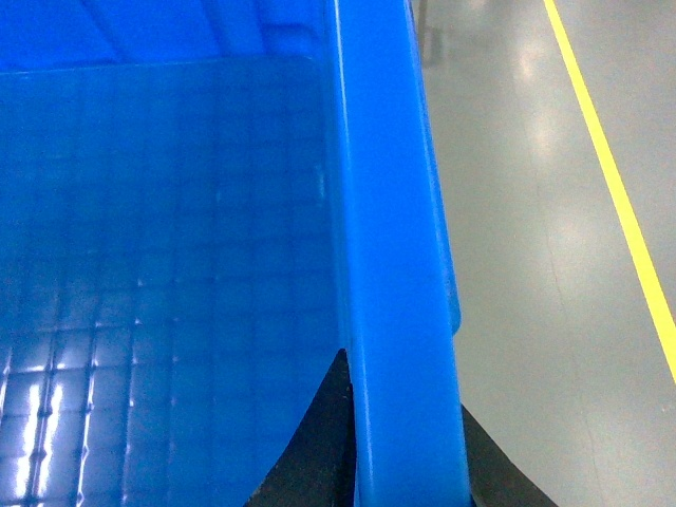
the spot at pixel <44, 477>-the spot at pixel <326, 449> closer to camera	The spot at pixel <326, 449>.
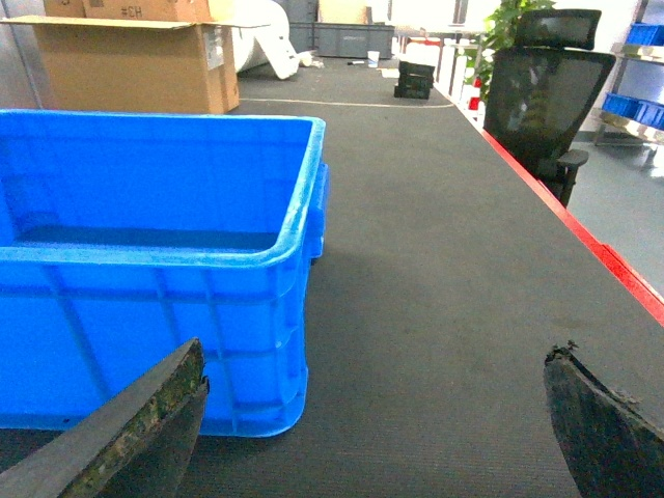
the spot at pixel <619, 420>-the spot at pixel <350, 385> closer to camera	The spot at pixel <619, 420>.
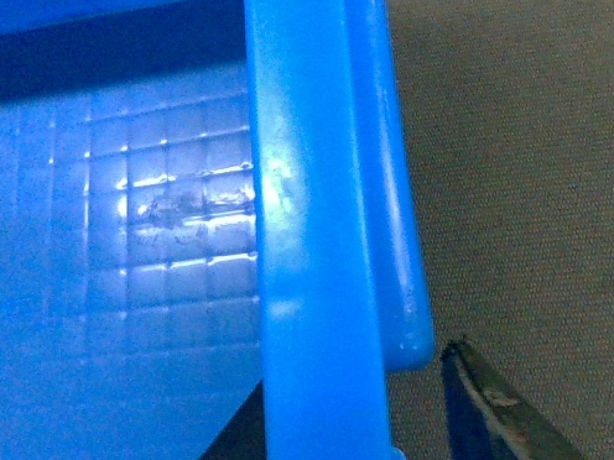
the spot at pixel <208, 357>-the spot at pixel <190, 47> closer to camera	The spot at pixel <208, 357>.
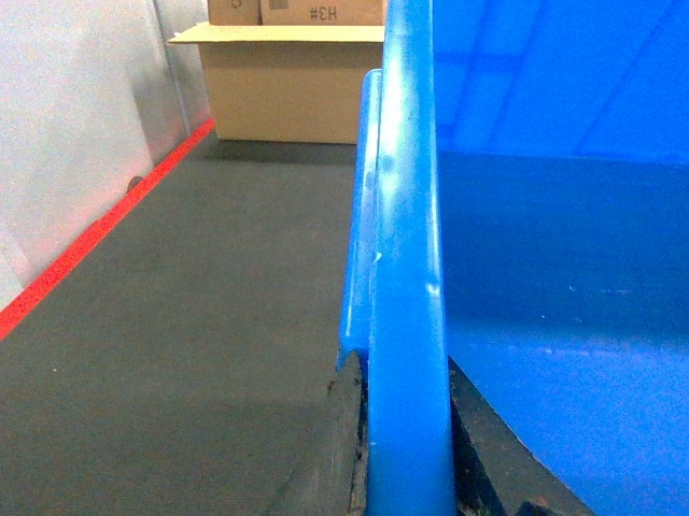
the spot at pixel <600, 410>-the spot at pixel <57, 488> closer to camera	The spot at pixel <600, 410>.
